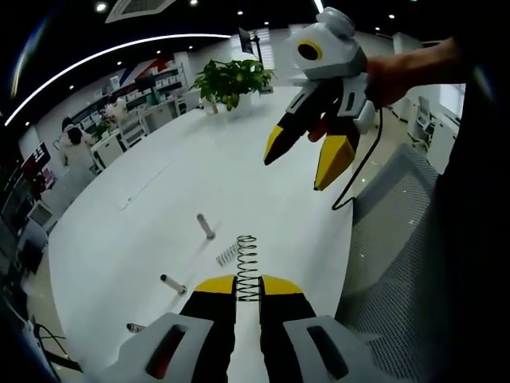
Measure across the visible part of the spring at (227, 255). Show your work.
True size ≈ 4.0 cm
Endpoints: (218, 263), (237, 248)
Apparent size = √((237 - 218)² + (263 - 248)²) = 24 px
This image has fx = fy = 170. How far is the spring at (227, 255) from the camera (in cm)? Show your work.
Depth = focal length × true size / apparent size = 170 × 4.0 / 24 = 28.3 cm
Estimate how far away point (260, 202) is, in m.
0.345
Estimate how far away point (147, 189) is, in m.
0.457
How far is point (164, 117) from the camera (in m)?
2.614
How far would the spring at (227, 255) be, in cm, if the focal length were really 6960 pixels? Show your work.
Depth = focal length × true size / apparent size = 6960 × 4.0 / 24 = 1160.0 cm
